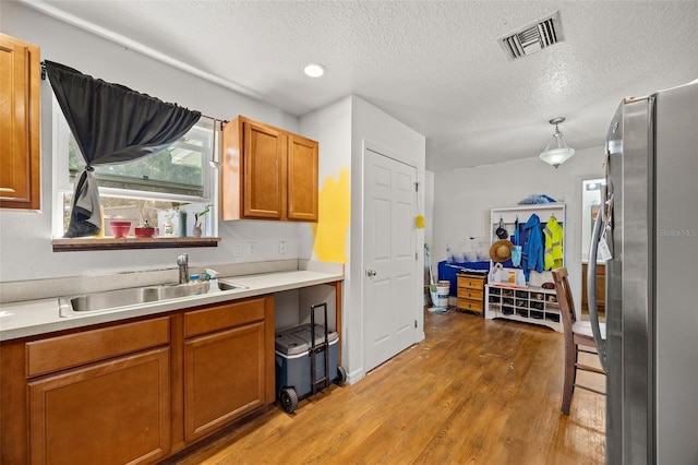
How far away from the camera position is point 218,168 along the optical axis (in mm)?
2338

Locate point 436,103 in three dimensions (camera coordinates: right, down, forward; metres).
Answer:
(0.82, -1.20, 2.66)

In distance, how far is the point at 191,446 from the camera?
169cm

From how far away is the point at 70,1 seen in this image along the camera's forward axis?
5.07 feet

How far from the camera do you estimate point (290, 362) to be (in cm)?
210

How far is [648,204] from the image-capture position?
93 cm

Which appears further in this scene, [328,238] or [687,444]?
[328,238]

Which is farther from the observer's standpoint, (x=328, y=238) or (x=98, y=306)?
(x=328, y=238)

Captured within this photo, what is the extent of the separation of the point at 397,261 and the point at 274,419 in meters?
1.77

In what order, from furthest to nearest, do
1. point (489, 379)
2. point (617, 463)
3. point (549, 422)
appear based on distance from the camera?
point (489, 379) → point (549, 422) → point (617, 463)

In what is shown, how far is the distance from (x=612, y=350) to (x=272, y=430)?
6.20 ft

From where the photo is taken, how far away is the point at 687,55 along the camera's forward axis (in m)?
1.91

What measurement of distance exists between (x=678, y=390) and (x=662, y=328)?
0.62ft

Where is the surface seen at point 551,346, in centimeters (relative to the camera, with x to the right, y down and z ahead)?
(230, 130, 326)

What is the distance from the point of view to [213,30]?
1719 mm

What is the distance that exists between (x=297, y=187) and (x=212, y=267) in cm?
96

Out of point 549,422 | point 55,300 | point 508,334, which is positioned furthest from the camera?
point 508,334

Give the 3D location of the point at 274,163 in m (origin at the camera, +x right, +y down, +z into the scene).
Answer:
(-0.60, -0.56, 2.31)

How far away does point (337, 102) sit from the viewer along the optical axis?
2578 millimetres

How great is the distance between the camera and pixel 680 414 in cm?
88

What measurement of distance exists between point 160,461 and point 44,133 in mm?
1937

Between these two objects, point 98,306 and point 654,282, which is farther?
point 98,306

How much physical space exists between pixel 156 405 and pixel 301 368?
3.07ft
